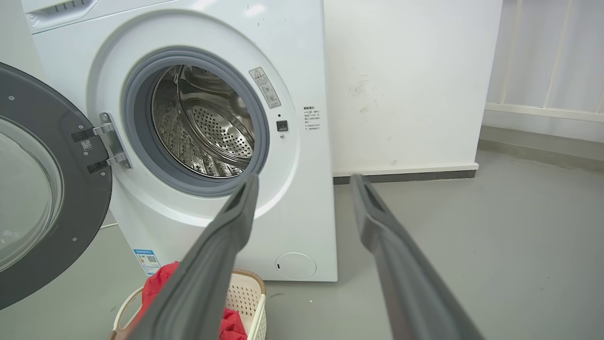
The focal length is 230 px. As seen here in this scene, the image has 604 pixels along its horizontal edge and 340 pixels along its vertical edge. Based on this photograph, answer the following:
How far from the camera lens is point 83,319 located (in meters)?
0.66

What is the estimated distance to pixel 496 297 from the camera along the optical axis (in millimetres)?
578

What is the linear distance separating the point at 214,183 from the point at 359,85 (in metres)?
0.73

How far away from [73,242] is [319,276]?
59.3 cm

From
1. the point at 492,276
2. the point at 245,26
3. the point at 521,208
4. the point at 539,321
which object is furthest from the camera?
the point at 521,208

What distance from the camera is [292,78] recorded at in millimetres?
428

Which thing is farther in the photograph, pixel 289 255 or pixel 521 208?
pixel 521 208

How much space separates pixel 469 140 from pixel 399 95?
0.39m

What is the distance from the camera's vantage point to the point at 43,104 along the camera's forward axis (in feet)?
1.40

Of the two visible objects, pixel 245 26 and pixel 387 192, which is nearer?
pixel 245 26

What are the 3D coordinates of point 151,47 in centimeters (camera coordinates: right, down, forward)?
(-29.2, -23.5, 45.3)

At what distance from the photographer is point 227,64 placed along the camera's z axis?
0.46m

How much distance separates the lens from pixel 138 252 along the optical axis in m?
0.70

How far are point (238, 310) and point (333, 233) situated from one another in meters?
0.32

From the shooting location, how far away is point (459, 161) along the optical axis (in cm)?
106.9

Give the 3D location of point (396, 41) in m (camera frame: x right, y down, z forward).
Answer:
(0.379, -0.488, 0.900)

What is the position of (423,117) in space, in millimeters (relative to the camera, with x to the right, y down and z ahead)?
(539, -214, 1007)

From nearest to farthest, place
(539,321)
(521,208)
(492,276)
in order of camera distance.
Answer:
1. (539,321)
2. (492,276)
3. (521,208)

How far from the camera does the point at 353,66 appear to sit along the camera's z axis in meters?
0.96

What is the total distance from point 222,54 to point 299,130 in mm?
205

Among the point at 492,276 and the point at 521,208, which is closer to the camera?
the point at 492,276

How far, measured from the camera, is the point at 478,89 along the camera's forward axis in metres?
0.93

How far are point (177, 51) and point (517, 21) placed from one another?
1.54m
